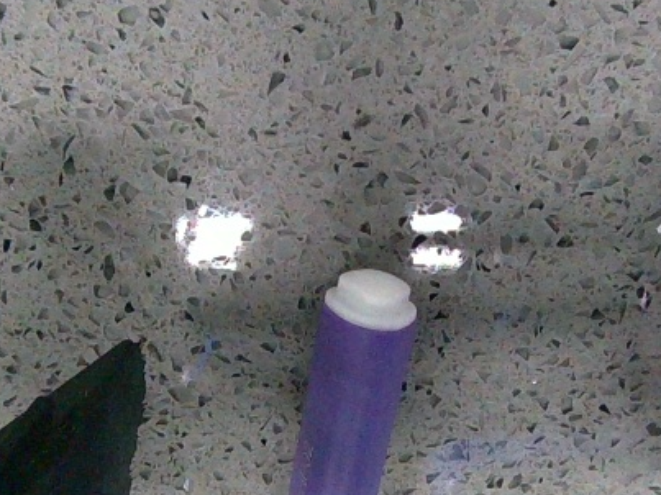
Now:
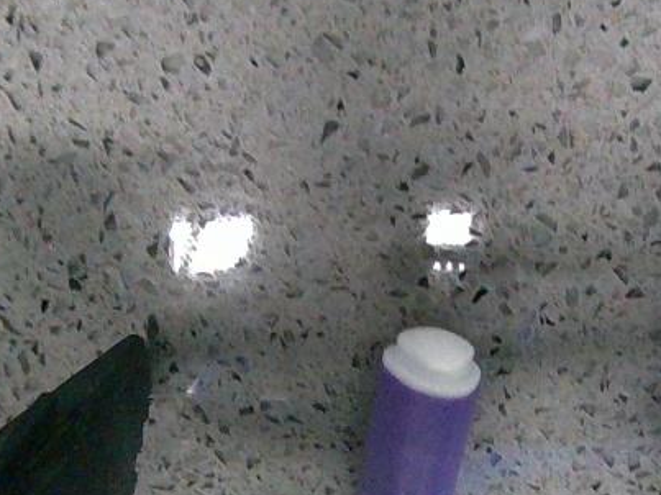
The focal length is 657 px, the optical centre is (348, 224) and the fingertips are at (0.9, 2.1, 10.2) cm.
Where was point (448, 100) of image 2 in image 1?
[387, 54]
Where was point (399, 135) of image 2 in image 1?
[341, 87]
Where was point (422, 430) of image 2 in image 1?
[359, 362]
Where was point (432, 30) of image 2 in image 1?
out of view
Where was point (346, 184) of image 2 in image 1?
[292, 132]
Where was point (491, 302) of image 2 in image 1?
[429, 247]
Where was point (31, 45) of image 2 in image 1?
out of view
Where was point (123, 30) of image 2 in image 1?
out of view
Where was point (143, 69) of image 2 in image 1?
[101, 20]
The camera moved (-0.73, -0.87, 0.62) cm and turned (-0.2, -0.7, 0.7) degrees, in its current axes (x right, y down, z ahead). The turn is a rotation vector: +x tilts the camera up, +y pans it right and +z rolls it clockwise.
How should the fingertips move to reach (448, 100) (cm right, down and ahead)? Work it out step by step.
In image 1: (387, 54)
Lens distortion: small
Without the rotation = (387, 54) rotated by (0.2, 0.7, -0.7) degrees = (393, 51)
Shift in x = 393 − 448 = -55 px
Pixels from centre = 393 − 348 = 45 px
Depth = (focal length × move right − pixels from centre × move ahead) ÷ shift = (657 × (-0.73) − 45 × 0.62) ÷ (-55) = (-479.61 − 27.9) ÷ (-55) = -507.51 ÷ (-55) = 9.2 cm
Right of the camera = (x − centre x) × depth ÷ focal length = (448 − 348) × 9.2 ÷ 657 = 1.4 cm
Down from the camera = (y − centre y) × depth ÷ focal length = (100 − 224) × 9.2 ÷ 657 = -1.7 cm
Offset = (right, down, depth) − fingertips = (1.4, -1.7, 9.2) − (0.9, 2.1, 10.2) = (0.5, -3.8, -1.0) cm
If I closed now, would that point be between the fingertips? no
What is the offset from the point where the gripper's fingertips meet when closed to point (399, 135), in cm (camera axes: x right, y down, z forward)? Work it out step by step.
In image 1: (341, 87)
Lens distortion: small
Without the rotation = (341, 87) rotated by (0.2, 0.7, -0.7) degrees = (347, 85)
Shift in x = 347 − 399 = -52 px
Pixels from centre = 347 − 348 = -1 px
Depth = (focal length × move right − pixels from centre × move ahead) ÷ shift = (657 × (-0.73) − (-1) × 0.62) ÷ (-52) = (-479.61 − (-0.62)) ÷ (-52) = -478.99 ÷ (-52) = 9.2 cm
Right of the camera = (x − centre x) × depth ÷ focal length = (399 − 348) × 9.2 ÷ 657 = 0.7 cm
Down from the camera = (y − centre y) × depth ÷ focal length = (135 − 224) × 9.2 ÷ 657 = -1.2 cm
Offset = (right, down, depth) − fingertips = (0.7, -1.2, 9.2) − (0.9, 2.1, 10.2) = (-0.2, -3.3, -1.0) cm
If I closed now, would that point be between the fingertips? no
